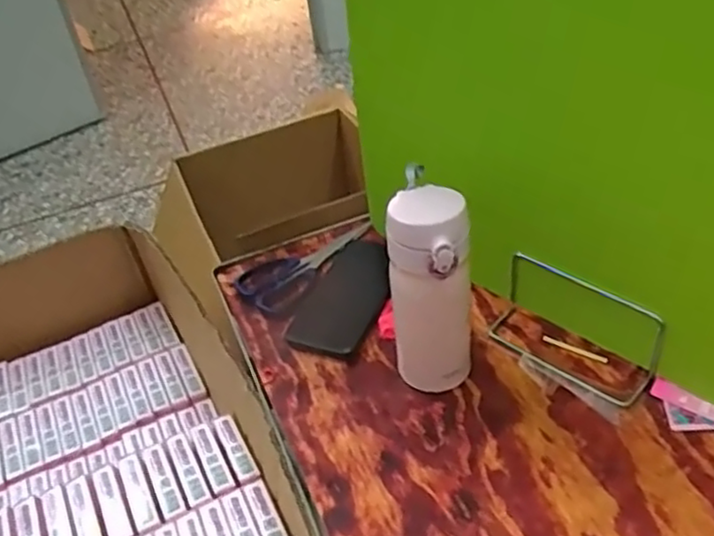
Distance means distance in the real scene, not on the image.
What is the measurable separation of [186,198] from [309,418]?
2.010 feet

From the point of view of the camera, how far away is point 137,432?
0.80 metres

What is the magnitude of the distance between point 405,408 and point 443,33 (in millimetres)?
404

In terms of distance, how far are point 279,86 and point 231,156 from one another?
3.972 ft

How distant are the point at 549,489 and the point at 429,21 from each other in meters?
0.48

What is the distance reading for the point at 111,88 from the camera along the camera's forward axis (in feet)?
7.29

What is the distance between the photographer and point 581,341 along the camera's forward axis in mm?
673

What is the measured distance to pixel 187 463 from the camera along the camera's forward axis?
0.68 meters

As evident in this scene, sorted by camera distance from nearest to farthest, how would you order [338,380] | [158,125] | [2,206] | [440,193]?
1. [440,193]
2. [338,380]
3. [2,206]
4. [158,125]

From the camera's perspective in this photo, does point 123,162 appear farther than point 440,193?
Yes

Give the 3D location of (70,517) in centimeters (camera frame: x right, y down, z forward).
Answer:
(-26.8, 23.4, 65.6)

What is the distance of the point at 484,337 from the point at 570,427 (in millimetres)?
119

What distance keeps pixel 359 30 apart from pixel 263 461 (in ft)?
1.42

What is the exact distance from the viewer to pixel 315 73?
2428mm

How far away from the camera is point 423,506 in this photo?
0.56 metres

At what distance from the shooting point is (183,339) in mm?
875

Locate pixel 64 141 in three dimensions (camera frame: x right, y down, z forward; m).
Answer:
(-0.871, -0.378, 2.090)

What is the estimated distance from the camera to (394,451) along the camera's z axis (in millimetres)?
599

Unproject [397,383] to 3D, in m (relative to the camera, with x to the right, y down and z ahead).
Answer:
(0.038, 0.108, 0.654)

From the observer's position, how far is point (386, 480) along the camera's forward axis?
58.1cm

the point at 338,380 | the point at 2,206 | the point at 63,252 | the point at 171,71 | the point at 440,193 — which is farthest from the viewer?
the point at 171,71

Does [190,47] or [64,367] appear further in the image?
[190,47]

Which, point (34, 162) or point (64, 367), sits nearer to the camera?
point (64, 367)
